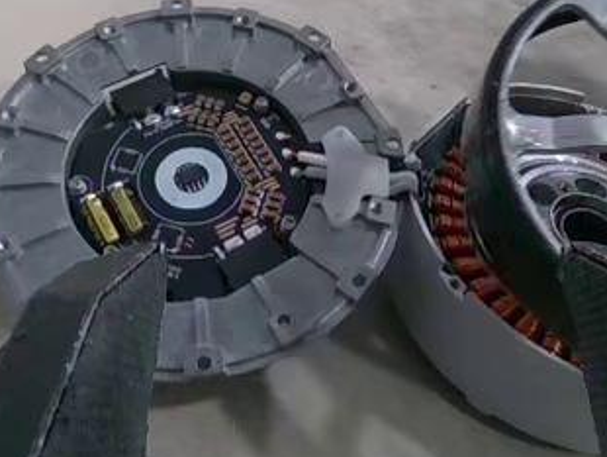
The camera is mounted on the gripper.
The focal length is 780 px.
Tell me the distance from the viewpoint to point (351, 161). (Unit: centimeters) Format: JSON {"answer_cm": 15.5}
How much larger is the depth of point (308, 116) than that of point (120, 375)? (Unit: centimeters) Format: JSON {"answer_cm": 7.8}
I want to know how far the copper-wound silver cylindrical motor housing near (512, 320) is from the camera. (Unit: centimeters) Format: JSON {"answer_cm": 14.1}
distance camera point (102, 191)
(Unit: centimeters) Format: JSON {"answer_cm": 15.6}
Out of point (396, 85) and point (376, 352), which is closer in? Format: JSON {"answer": "point (376, 352)"}
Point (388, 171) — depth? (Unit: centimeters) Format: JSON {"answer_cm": 15.3}
